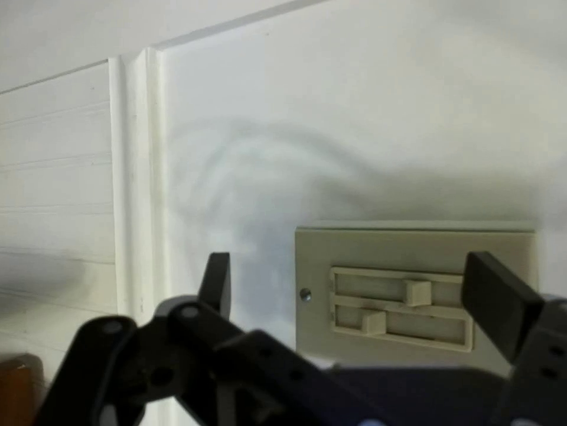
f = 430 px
What's the depth of pixel [383, 225] in this frame in centimeters?
22.5 centimeters.
From the camera's point of view, which is nearer: pixel [441, 194] or pixel [215, 74]?
Pixel [441, 194].
Does the camera see pixel [508, 328] from a shorter distance than pixel [287, 292]?
Yes.
